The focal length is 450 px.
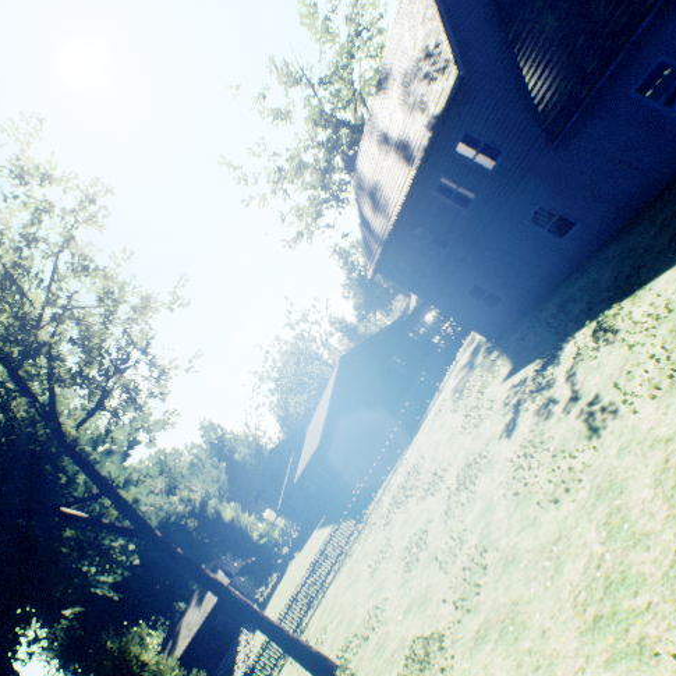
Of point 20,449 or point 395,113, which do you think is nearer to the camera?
point 20,449

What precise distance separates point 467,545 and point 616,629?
5.33 meters

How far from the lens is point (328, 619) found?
1784 cm

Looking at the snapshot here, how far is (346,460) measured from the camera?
115ft

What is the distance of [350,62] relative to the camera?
3134 cm

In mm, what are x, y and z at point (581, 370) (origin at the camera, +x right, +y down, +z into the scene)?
(5800, 813, 11111)

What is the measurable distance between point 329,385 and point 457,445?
66.6 ft

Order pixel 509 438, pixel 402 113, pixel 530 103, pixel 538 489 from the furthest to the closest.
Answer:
pixel 402 113
pixel 530 103
pixel 509 438
pixel 538 489

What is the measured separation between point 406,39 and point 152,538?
2043cm

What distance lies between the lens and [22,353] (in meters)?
11.8

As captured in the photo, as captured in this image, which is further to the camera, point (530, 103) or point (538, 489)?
point (530, 103)

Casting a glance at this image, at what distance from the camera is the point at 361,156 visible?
25.0 metres

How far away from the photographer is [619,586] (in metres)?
5.81

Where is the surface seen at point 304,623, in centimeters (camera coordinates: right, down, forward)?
(-171, 1441, 2150)

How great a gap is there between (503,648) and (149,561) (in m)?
56.0

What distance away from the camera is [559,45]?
14088 millimetres

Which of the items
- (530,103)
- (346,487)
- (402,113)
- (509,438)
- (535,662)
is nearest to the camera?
(535,662)

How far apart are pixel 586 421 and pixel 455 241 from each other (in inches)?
464

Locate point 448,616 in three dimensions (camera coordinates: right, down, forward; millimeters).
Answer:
(2289, 5867, 9188)

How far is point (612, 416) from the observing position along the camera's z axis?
858 centimetres

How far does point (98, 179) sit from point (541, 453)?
16690mm

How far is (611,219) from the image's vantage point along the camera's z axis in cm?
1551

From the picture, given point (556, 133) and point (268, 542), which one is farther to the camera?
point (268, 542)
